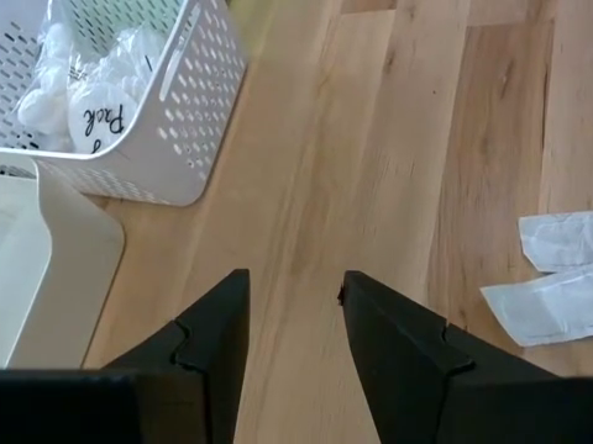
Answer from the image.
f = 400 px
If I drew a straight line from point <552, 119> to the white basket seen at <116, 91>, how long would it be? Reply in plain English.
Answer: Approximately 24.6 cm.
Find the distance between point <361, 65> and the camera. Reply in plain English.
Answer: The depth is 26.2 cm.
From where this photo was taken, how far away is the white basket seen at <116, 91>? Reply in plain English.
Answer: It's about 24.3 cm away.
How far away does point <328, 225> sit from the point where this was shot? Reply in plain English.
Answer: That's 22.8 cm.
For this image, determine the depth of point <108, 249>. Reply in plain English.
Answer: Close to 24.8 cm.
